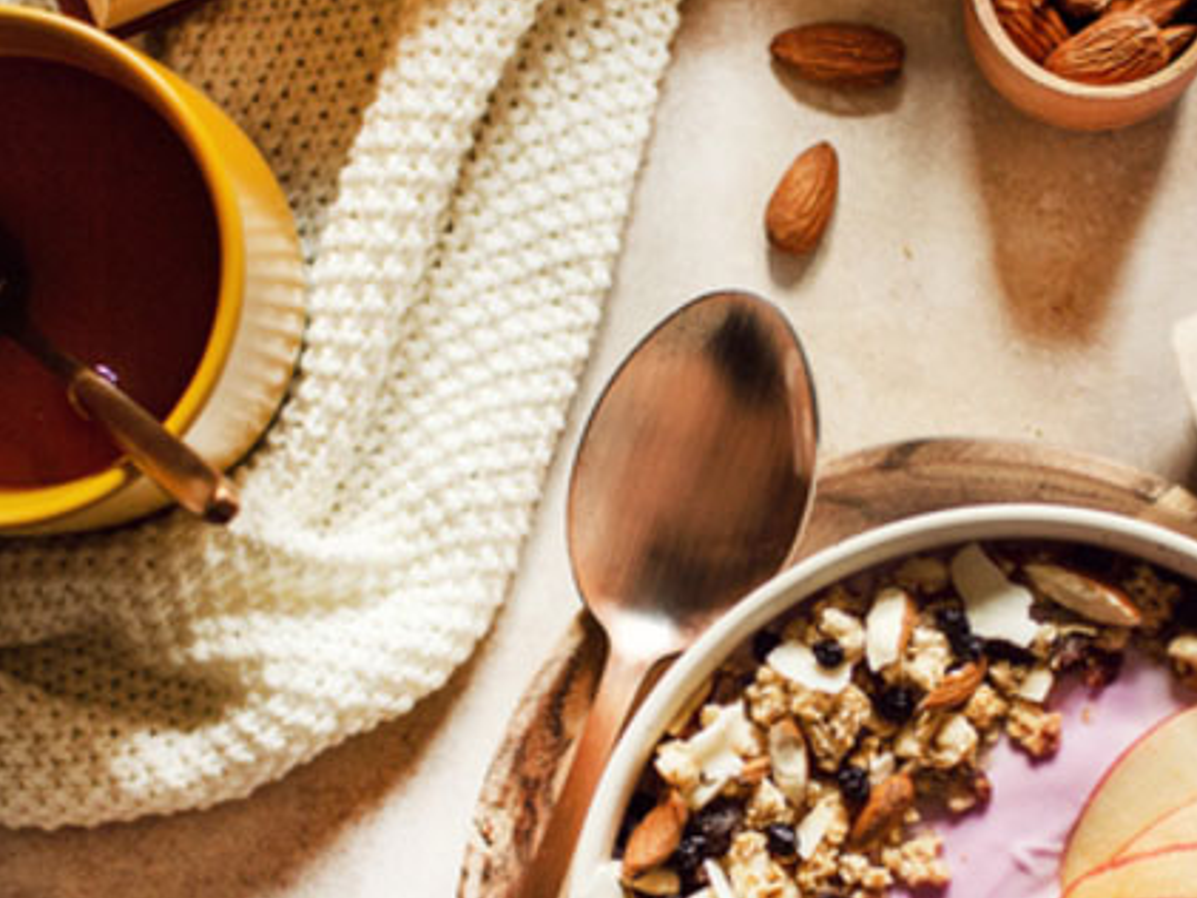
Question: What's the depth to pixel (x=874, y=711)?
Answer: 50.8 centimetres

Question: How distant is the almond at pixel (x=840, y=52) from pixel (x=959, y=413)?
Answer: 6.9 centimetres

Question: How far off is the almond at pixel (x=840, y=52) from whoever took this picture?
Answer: 54.4 centimetres

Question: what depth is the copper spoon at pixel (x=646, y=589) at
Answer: 51.7 centimetres

